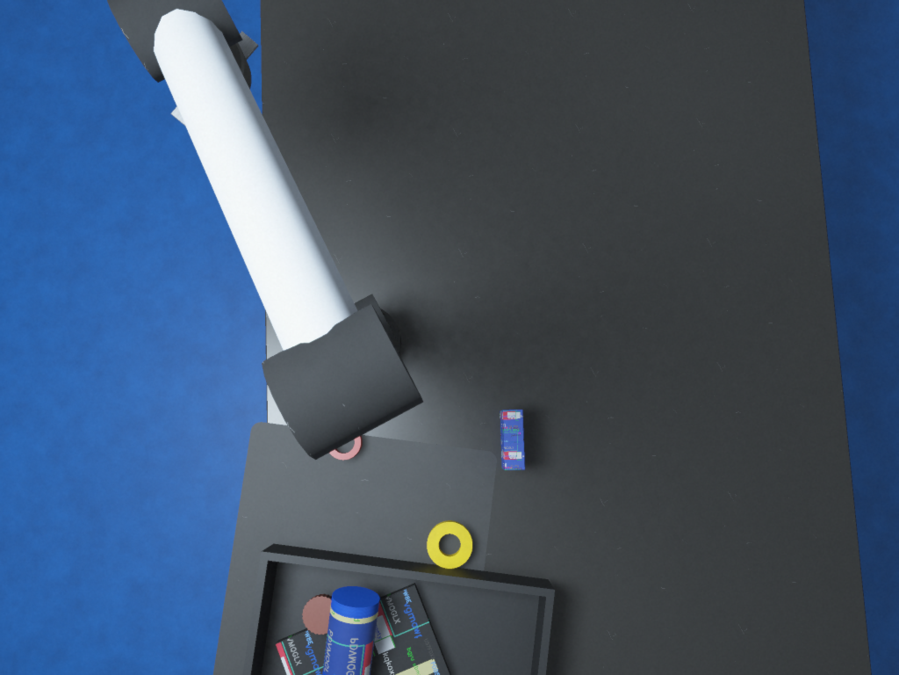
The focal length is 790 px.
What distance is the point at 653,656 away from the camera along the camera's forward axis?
1.130 metres

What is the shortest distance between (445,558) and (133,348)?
1.246 m

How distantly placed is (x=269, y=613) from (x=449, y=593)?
258 millimetres

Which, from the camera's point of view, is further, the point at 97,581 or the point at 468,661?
the point at 97,581

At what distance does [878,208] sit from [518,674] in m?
1.612

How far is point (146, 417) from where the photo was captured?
2015mm

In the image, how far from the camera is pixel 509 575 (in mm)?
1136

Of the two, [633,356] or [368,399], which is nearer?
[368,399]

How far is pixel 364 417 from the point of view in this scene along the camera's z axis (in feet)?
1.834

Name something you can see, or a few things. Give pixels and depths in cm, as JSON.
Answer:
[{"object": "box", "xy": [512, 439], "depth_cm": 109.7}]

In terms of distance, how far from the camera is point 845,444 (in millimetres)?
1164

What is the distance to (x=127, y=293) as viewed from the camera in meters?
2.052

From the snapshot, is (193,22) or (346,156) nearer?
(193,22)

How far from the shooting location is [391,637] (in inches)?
43.81

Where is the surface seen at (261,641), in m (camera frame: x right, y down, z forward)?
(-0.260, 0.419, 1.097)

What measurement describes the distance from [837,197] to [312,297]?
189.6cm

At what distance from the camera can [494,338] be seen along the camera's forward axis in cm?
118.4

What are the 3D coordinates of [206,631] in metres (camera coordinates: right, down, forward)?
(-0.597, 0.722, 1.953)
